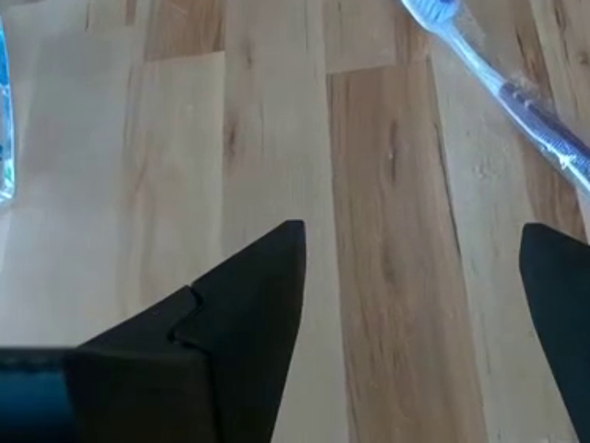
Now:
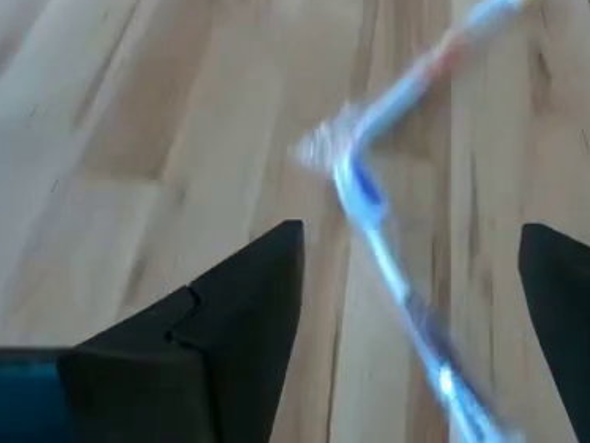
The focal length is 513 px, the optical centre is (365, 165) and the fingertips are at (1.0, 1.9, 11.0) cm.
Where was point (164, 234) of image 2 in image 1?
[244, 95]
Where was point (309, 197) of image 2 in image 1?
[375, 21]
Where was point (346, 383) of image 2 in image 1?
[459, 184]
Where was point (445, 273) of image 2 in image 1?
[537, 55]
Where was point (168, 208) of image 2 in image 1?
[240, 72]
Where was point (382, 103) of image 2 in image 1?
out of view
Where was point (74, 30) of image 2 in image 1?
out of view
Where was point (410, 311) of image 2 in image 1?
[508, 100]
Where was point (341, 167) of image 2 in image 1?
out of view
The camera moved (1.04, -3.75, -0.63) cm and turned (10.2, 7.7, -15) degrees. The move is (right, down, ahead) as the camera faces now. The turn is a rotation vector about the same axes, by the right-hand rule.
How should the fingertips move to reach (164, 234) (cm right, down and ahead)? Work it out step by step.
In image 1: (244, 95)
Lens distortion: small
Without the rotation = (244, 95) rotated by (-10.2, -7.7, 15) degrees = (183, 146)
Parallax in y = 146 - 234 = -88 px
Pixels from centre = 146 - 165 = -19 px
Depth = (focal length · move down - pixels from centre · move ahead) / parallax = (513 · (-3.75) - (-19) · (-0.63)) / (-88) = (-1923.75 - 11.97) / (-88) = -1935.72 / (-88) = 22.0 cm
Right of the camera = (x - centre x) · depth / focal length = (164 - 365) · 22.0 / 513 = -8.6 cm
Down from the camera = (y - centre y) · depth / focal length = (234 - 165) · 22.0 / 513 = 3.0 cm
From the fingertips = (right, down, depth) - fingertips = (-8.6, 3.0, 22.0) - (1.0, 1.9, 11.0) = (-9.6, 1.1, 11.0) cm
Would the fingertips close on that exact spot? no
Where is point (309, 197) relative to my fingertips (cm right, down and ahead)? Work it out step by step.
In image 1: (375, 21)
Lens distortion: small
Without the rotation = (375, 21) rotated by (-10.2, -7.7, 15) degrees = (331, 113)
Parallax in y = 113 - 197 = -84 px
Pixels from centre = 113 - 165 = -52 px
Depth = (focal length · move down - pixels from centre · move ahead) / parallax = (513 · (-3.75) - (-52) · (-0.63)) / (-84) = (-1923.75 - 32.76) / (-84) = -1956.51 / (-84) = 23.3 cm
Right of the camera = (x - centre x) · depth / focal length = (309 - 365) · 23.3 / 513 = -2.5 cm
Down from the camera = (y - centre y) · depth / focal length = (197 - 165) · 23.3 / 513 = 1.5 cm
From the fingertips = (right, down, depth) - fingertips = (-2.5, 1.5, 23.3) - (1.0, 1.9, 11.0) = (-3.5, -0.4, 12.3) cm
Would the fingertips close on that exact spot? no
